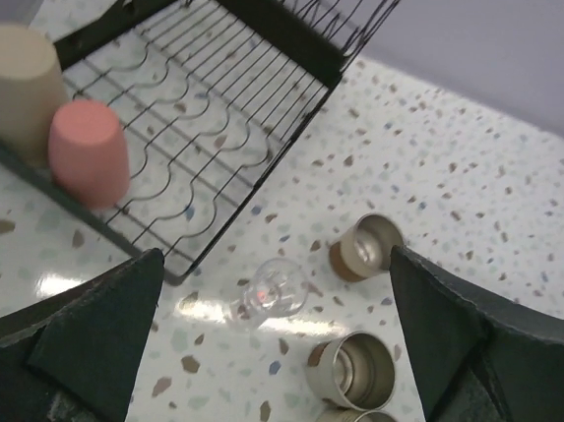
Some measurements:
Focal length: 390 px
With respect to the smooth tan cup at x=22, y=91, the fingertips show up on the right side of the frame.
The sideways direction that takes the gripper away from the matte red-pink cup at x=88, y=151 is right.
